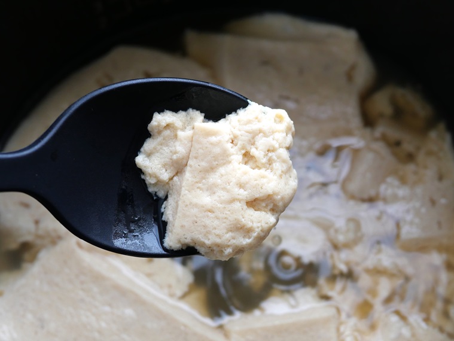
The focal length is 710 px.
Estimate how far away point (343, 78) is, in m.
0.38
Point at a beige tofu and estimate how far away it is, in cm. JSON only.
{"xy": [291, 75], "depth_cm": 37.3}
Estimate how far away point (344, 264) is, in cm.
34.7
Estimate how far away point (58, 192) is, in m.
0.27
